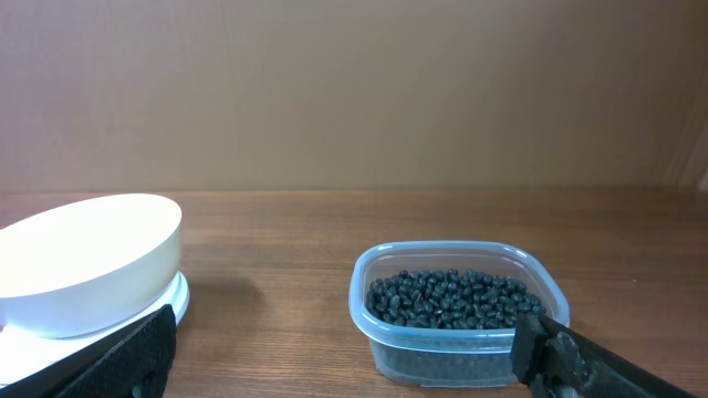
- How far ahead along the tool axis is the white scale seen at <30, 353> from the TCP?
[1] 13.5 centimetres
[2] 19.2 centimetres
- [1]
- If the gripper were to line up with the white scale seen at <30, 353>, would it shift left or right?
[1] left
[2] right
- [1]
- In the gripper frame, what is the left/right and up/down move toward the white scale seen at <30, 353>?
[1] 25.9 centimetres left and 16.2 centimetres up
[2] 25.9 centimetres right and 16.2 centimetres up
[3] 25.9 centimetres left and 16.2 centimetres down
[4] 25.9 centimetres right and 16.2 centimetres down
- [3]
